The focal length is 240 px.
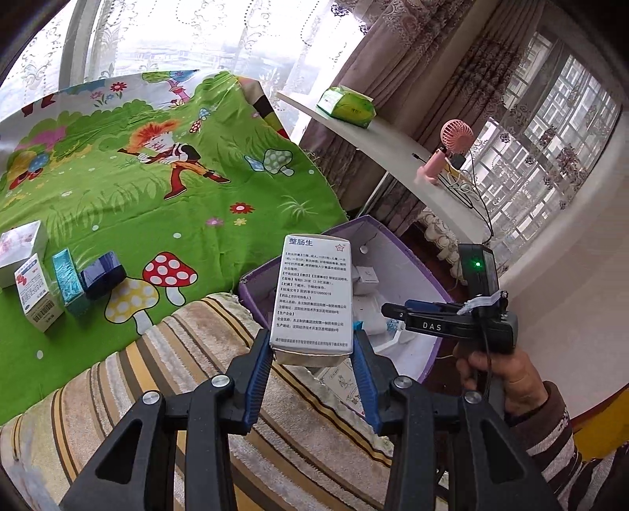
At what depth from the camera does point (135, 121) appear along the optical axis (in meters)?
0.345

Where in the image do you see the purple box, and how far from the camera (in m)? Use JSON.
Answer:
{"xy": [410, 258], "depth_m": 0.434}

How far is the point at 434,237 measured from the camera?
155.1 centimetres

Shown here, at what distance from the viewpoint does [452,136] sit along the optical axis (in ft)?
1.439

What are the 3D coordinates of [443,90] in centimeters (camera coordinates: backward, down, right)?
(-92.1, -101.9, 74.7)

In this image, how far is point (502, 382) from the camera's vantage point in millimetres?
187

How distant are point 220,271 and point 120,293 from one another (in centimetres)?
12.0

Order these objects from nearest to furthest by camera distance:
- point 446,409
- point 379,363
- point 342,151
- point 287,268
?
point 446,409 → point 379,363 → point 287,268 → point 342,151

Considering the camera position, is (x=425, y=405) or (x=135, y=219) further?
(x=135, y=219)

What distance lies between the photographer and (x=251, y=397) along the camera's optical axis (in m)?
0.074

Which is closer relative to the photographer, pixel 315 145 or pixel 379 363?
pixel 379 363

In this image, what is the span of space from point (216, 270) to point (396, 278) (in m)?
0.348

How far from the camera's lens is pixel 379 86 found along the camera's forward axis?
0.771m

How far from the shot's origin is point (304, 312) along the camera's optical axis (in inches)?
4.44

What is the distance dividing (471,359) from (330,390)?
16.7 cm

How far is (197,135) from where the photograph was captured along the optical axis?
1.271 ft

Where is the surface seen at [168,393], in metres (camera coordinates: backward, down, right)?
(-0.115, 0.073, -0.085)

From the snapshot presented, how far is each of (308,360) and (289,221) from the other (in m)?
0.274
